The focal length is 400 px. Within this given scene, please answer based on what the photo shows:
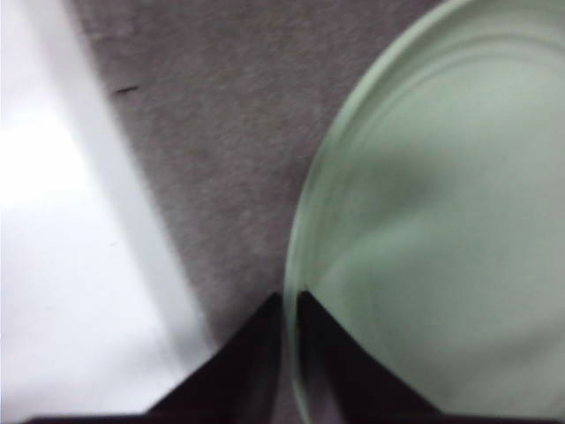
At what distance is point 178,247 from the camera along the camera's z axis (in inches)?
6.53

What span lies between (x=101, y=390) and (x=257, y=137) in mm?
123

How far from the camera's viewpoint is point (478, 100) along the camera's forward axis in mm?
157

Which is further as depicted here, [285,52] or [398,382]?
[285,52]

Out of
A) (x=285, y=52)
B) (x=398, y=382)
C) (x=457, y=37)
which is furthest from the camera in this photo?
(x=285, y=52)

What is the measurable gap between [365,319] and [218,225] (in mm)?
72

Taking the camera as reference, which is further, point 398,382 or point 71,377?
point 71,377

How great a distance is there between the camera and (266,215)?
17.1cm

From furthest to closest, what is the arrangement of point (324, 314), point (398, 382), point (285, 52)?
point (285, 52), point (324, 314), point (398, 382)

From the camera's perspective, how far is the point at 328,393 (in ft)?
0.25

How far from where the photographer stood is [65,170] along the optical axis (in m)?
0.15

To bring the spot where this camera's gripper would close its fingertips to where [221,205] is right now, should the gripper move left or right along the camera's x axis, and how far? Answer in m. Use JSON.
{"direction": "left", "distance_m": 0.030}

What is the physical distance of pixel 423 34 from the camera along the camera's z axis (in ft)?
0.48

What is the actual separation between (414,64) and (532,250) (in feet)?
0.33

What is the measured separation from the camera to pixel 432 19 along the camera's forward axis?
14.7cm

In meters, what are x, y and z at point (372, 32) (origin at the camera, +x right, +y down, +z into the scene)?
(0.036, -0.077, 0.173)

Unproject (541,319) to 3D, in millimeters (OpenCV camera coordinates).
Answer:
(117, 51, 186)

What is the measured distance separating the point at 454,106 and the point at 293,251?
84 mm

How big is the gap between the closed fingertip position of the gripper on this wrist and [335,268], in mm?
36

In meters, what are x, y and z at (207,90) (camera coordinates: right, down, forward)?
(-0.033, -0.049, 0.163)

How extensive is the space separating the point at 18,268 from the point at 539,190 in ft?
0.71

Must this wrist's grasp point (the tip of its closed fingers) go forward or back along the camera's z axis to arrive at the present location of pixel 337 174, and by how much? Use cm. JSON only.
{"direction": "forward", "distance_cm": 2.5}

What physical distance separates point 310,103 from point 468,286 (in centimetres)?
10.5

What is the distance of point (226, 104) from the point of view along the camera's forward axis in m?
0.17

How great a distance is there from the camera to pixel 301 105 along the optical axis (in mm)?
171

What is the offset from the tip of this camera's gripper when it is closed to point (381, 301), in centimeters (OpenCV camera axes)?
(3.7, 0.7, 3.9)
